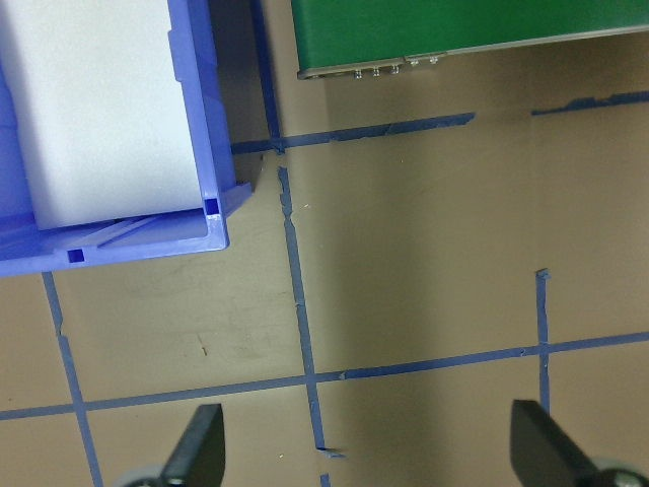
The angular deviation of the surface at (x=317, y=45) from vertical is 86°.
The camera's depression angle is 78°.
